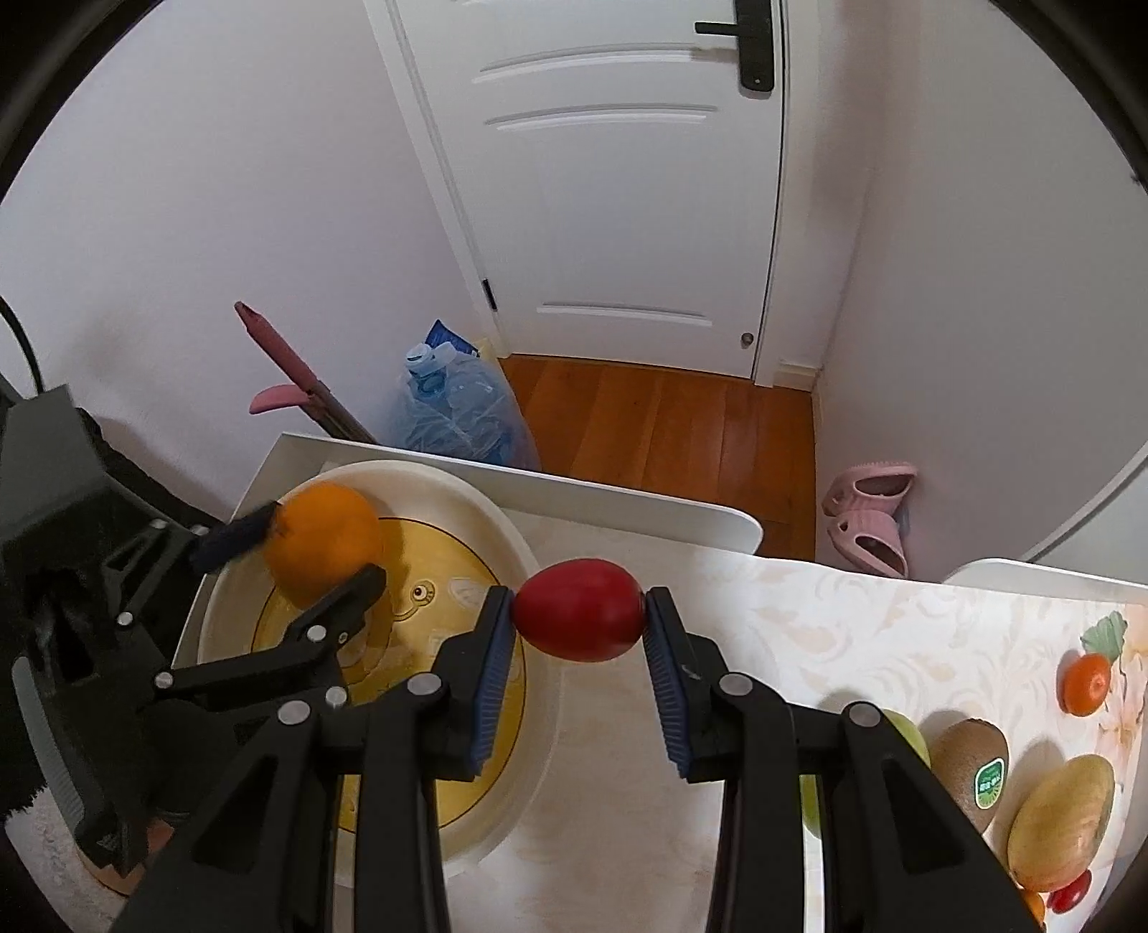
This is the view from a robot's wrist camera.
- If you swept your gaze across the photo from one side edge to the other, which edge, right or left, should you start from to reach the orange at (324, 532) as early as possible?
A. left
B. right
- A
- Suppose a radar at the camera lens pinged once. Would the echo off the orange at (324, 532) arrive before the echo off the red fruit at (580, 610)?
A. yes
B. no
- B
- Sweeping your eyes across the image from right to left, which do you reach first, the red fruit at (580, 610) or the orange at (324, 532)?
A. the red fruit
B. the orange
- A
